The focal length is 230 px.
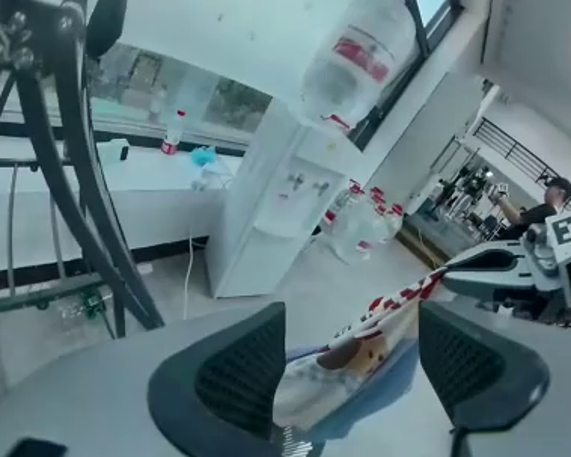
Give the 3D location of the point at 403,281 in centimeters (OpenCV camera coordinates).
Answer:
(105.8, 52.2, 191.1)

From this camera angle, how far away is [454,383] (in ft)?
0.193

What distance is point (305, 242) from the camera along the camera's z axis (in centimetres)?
98.7

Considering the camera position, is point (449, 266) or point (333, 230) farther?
point (333, 230)

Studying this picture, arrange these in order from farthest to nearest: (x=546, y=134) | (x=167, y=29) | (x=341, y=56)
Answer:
(x=546, y=134) > (x=167, y=29) > (x=341, y=56)

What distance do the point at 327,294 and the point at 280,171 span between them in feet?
3.101

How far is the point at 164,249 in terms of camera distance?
1.059 m

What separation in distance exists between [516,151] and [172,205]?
8.149m

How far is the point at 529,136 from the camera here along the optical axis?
3.752 meters

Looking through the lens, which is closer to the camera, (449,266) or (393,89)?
(449,266)

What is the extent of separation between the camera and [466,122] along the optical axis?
1.496 meters

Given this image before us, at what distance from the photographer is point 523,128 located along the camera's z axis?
383.5 centimetres

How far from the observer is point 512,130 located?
4074 mm

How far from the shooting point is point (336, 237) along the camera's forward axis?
5.752 ft

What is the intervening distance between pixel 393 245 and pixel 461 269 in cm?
248.9

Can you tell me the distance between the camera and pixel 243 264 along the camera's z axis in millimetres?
941

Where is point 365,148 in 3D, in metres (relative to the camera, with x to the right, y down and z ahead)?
(0.796, -0.824, 2.135)

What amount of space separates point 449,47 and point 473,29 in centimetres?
34.5

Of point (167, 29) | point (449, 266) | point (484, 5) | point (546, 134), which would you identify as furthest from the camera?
point (546, 134)

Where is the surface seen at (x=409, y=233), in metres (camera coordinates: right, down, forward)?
(1.634, 0.095, 2.750)

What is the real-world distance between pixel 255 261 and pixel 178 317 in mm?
387

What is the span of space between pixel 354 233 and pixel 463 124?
56.79 inches

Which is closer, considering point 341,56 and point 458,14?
point 341,56
